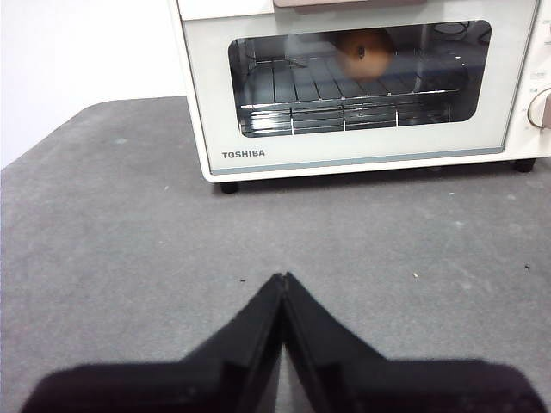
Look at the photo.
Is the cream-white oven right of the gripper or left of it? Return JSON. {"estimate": "right"}
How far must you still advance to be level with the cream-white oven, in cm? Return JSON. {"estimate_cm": 26.9}
